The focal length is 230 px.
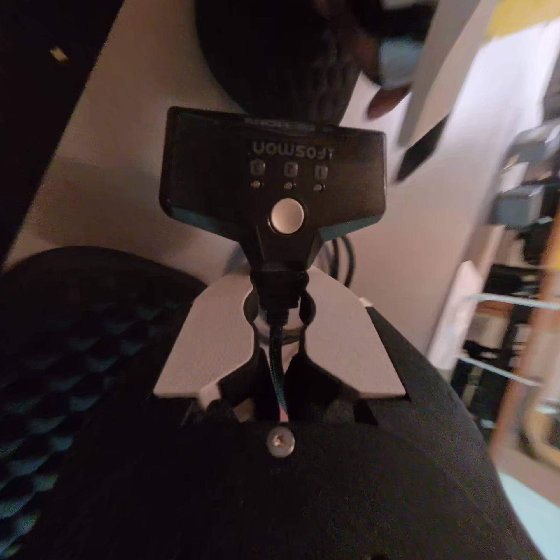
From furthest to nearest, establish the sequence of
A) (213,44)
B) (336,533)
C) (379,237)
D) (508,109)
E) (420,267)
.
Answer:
1. (508,109)
2. (420,267)
3. (379,237)
4. (213,44)
5. (336,533)

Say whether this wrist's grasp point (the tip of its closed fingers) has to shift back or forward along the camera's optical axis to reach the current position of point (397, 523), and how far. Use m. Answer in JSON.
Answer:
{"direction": "back", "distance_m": 0.105}

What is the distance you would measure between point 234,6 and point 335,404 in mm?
206

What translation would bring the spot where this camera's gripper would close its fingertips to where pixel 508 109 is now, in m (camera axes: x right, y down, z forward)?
(0.452, -0.329, 0.319)

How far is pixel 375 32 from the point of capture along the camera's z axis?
0.355ft

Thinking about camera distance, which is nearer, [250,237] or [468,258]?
[250,237]

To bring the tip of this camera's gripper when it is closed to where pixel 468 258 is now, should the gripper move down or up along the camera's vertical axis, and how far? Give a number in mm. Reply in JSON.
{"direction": "up", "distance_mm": 37}

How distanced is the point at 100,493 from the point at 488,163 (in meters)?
0.658

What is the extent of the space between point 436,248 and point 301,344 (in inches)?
16.22

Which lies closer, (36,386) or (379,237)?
(36,386)

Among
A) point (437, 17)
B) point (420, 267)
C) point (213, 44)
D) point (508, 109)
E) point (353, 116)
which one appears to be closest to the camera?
point (437, 17)

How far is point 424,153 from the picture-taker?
0.382ft

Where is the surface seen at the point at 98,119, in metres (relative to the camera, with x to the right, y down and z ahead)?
(-0.094, -0.083, 0.121)

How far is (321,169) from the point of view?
102 mm

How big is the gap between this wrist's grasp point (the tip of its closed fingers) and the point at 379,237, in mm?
196

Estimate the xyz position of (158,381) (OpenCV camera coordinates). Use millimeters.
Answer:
(-34, 28, 66)

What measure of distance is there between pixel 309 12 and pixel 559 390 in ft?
1.852

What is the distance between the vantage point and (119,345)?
0.131m

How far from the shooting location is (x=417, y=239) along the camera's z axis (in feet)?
1.144

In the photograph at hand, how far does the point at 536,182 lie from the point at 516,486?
401.1 cm

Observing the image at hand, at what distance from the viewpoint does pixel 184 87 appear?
14.0cm

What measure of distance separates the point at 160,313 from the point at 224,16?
0.175 metres

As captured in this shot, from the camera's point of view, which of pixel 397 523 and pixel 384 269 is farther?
pixel 384 269

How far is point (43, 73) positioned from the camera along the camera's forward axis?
4.23 inches

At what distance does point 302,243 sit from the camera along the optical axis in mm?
105

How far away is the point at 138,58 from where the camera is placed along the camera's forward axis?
12.6cm

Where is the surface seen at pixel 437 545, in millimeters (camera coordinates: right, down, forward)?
(25, 43, 38)
